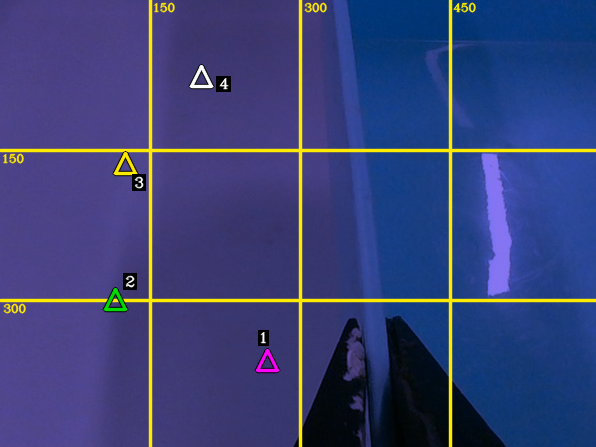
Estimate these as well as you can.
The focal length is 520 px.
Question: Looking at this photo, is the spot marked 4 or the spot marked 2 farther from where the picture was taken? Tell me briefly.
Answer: The spot marked 4, by depth.

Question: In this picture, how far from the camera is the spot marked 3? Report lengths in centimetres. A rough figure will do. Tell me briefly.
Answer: 33 centimetres or so.

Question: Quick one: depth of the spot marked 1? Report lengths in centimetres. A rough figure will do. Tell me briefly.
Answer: About 26 centimetres.

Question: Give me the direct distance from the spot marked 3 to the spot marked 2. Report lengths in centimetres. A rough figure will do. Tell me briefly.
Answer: ~9 centimetres

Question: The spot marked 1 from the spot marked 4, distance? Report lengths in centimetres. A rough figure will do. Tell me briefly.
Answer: That's roughly 22 centimetres.

